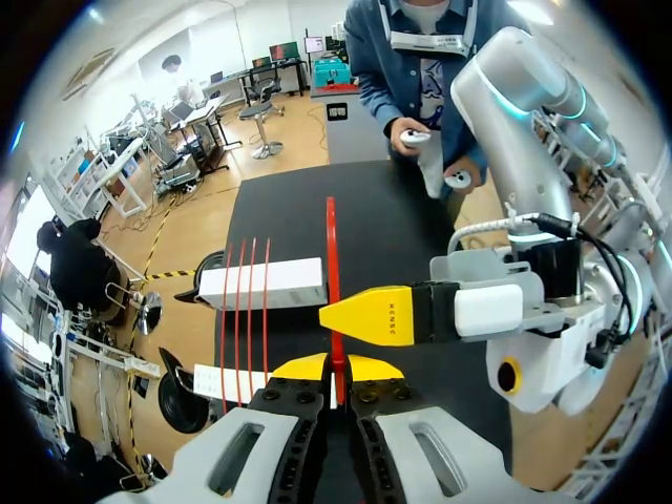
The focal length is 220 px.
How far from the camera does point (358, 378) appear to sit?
3.09 inches

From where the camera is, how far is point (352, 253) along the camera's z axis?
577 millimetres

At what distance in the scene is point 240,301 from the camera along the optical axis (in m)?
0.448

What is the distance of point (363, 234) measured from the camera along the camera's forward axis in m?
0.607

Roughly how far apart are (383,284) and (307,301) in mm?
187

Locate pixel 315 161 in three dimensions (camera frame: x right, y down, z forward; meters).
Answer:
(-0.261, -1.009, 2.115)

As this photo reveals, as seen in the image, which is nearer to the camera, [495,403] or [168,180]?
[495,403]

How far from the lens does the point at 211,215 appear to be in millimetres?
1802

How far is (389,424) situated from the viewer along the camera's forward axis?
0.049 metres

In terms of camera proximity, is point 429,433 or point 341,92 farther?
point 341,92

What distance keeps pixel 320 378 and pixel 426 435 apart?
0.046 metres

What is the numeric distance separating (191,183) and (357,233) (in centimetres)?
245.0

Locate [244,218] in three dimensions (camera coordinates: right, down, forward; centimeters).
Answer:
(-31.2, -13.1, 66.1)

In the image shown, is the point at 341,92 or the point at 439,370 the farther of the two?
the point at 341,92

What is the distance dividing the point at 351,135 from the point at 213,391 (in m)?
1.836

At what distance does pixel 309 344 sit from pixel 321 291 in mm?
131

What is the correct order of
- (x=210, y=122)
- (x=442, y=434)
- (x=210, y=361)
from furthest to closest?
(x=210, y=122) > (x=210, y=361) > (x=442, y=434)

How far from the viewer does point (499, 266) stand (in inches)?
3.75

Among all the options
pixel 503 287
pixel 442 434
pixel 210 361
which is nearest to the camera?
pixel 442 434

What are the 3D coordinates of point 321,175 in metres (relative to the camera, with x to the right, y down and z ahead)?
(-0.068, -0.299, 0.754)

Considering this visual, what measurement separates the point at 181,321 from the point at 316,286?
1467mm

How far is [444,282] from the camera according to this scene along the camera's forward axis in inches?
3.59

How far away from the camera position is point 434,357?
1.404 feet
